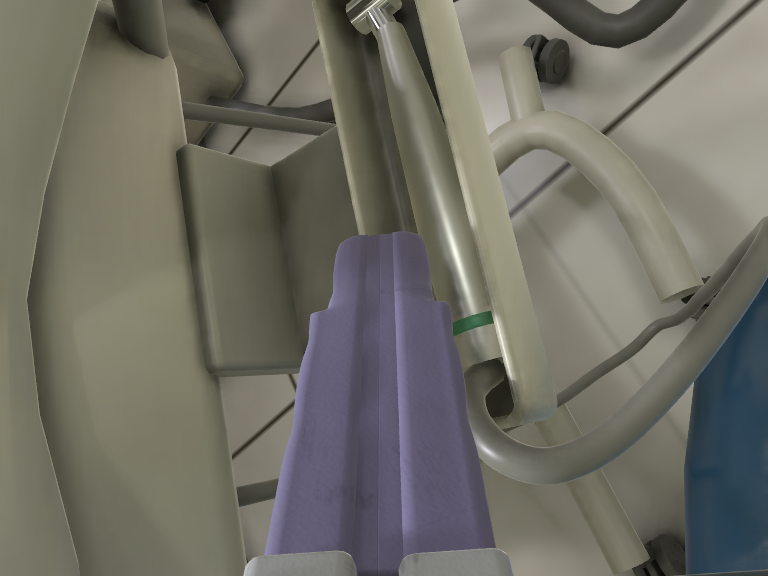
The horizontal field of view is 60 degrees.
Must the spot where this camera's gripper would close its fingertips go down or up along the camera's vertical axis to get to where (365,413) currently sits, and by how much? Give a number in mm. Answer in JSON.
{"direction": "down", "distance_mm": 25}

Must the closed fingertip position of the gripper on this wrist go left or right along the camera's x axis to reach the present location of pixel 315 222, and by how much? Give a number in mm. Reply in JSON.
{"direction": "left", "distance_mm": 24}

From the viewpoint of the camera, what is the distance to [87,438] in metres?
0.174

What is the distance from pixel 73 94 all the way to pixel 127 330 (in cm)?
7.5

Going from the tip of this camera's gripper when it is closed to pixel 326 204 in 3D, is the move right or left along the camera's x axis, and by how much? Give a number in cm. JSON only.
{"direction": "left", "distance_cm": 2.0}

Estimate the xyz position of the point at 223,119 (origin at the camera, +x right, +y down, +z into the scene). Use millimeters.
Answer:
(-86, -90, 357)

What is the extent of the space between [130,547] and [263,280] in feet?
0.313

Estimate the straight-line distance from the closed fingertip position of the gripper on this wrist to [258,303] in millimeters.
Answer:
75

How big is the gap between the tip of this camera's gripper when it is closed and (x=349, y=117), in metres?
0.064

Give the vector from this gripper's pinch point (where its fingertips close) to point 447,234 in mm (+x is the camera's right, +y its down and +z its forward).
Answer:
(17, -8, 12)

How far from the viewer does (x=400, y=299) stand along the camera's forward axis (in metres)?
0.131

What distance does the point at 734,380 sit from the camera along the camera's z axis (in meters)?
0.227

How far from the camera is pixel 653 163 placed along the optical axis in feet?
2.352

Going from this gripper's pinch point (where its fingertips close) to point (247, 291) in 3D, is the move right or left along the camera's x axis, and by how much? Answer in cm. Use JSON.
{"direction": "left", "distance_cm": 4.6}

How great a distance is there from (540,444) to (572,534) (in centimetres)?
10.3

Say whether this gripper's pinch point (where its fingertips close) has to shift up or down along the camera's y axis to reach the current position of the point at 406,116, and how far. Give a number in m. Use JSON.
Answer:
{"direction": "up", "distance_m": 0.044}

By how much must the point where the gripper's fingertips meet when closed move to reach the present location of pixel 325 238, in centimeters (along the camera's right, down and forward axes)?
(-2.1, -1.1, 6.7)

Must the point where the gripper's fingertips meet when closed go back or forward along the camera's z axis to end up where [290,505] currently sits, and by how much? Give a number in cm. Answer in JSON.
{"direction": "back", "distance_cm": 8.3}

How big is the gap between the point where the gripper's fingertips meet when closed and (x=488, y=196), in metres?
0.038

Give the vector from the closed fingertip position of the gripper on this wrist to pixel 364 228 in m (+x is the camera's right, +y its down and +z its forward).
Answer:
(-0.006, -0.012, 0.030)
